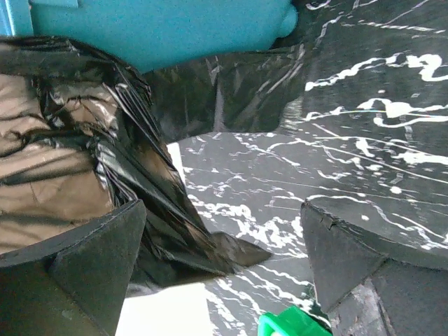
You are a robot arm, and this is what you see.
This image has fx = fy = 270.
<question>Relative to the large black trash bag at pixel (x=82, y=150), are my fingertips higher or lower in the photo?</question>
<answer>lower</answer>
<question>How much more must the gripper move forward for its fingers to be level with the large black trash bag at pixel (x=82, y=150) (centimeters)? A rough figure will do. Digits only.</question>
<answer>6</answer>
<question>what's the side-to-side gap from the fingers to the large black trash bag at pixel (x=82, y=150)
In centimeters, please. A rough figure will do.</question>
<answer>10 left</answer>
